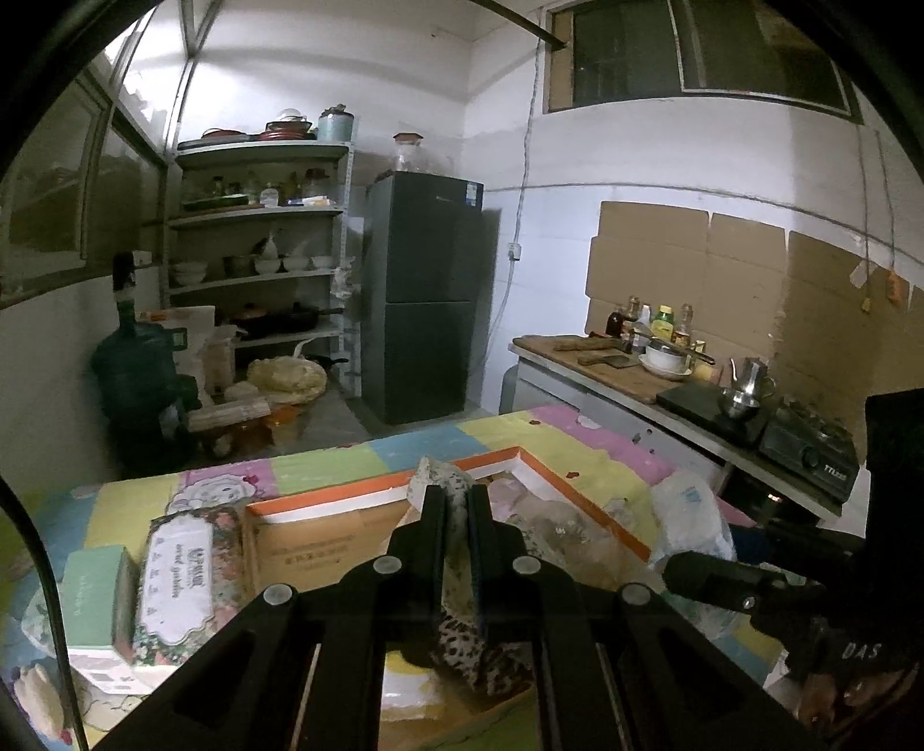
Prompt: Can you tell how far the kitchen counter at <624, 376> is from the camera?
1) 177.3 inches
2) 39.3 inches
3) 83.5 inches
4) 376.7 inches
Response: 2

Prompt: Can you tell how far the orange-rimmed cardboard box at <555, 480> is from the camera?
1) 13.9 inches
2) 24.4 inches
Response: 1

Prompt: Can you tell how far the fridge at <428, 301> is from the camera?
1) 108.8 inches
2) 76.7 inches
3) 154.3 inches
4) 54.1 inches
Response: 2

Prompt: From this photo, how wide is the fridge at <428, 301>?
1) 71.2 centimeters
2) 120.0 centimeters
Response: 1

